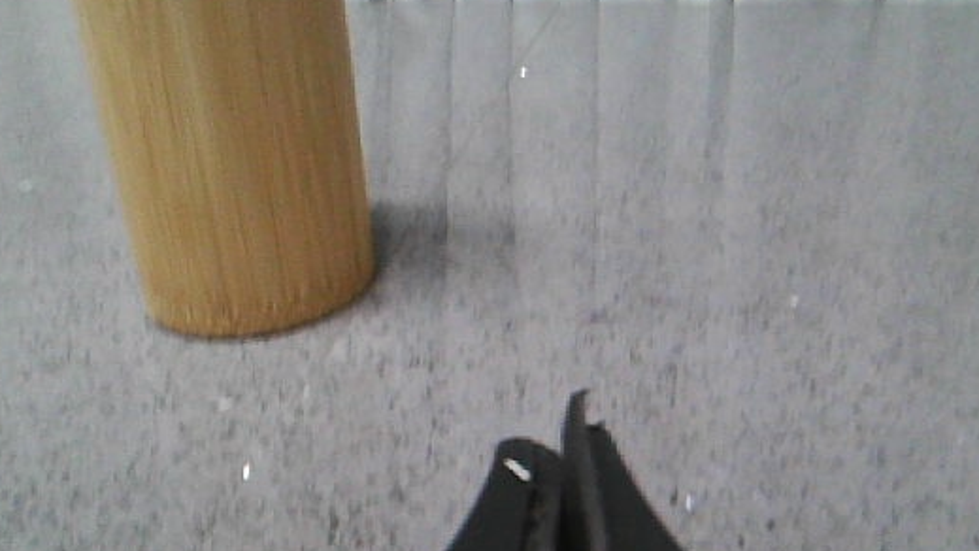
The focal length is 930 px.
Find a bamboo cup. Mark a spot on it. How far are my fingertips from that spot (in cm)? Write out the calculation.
Where the fingertips would meet: pixel (562, 506), depth ≈ 11.7 cm
Bamboo cup: pixel (208, 10), depth ≈ 26.0 cm
Forward = object depth - fingertip depth = 26.0 - 11.7 = 14.3 cm
Right of the fingertips ≈ -9.5 cm
Down from the fingertips ≈ -9.9 cm
Distance = √(forward² + right² + down²) = √(14.3² + (-9.5)² + (-9.9)²) = 19.8 cm
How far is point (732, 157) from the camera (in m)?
0.440
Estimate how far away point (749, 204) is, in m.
0.391
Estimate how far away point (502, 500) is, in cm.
9.5
